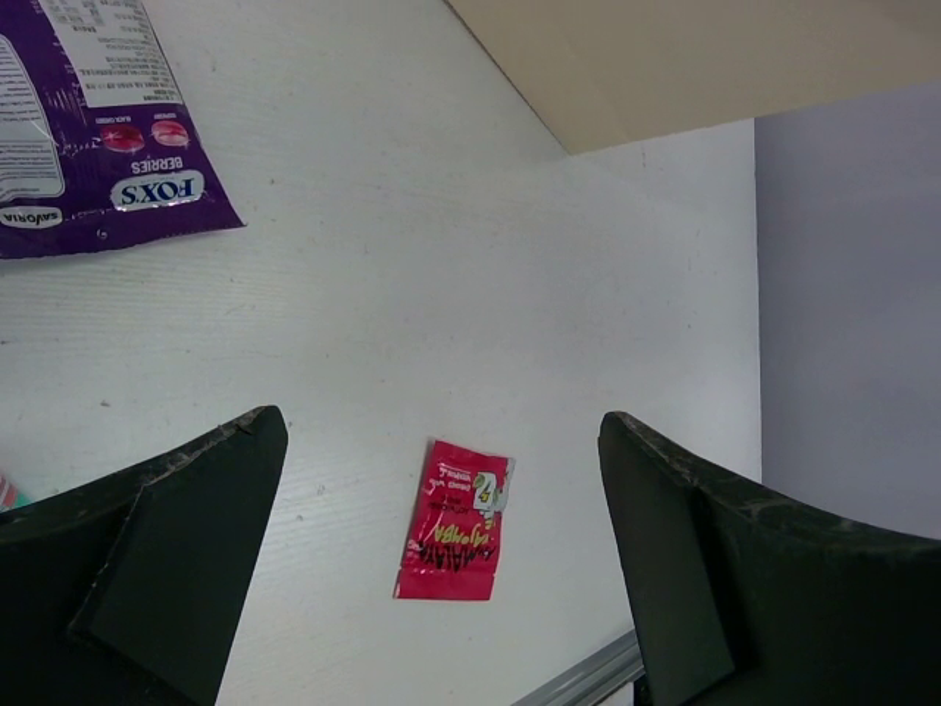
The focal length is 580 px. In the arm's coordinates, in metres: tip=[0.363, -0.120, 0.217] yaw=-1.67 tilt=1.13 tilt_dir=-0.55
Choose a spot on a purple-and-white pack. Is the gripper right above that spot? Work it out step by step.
Purple-and-white pack: at (106, 169)
Going straight down, the gripper lands at: (189, 409)
Offset right in the picture ~ -0.049 m
Offset up in the picture ~ 0.104 m
Picture right, in the arm's axes = (cos(yaw), sin(yaw)) = (cos(-1.67), sin(-1.67)) = (-0.099, -0.995)
Picture up, in the arm's axes = (-sin(yaw), cos(yaw)) = (0.995, -0.099)
Move = offset right * picture right + offset up * picture up = -0.049 * (-0.099, -0.995) + 0.104 * (0.995, -0.099) = (0.108, 0.038) m
Target = tip + move = (0.363, -0.120) + (0.108, 0.038) = (0.471, -0.082) m
Length of the move = sqrt(0.108**2 + 0.038**2) = 0.114 m
Lined up (within 0.02 m)? 0.114 >= 0.02, so no
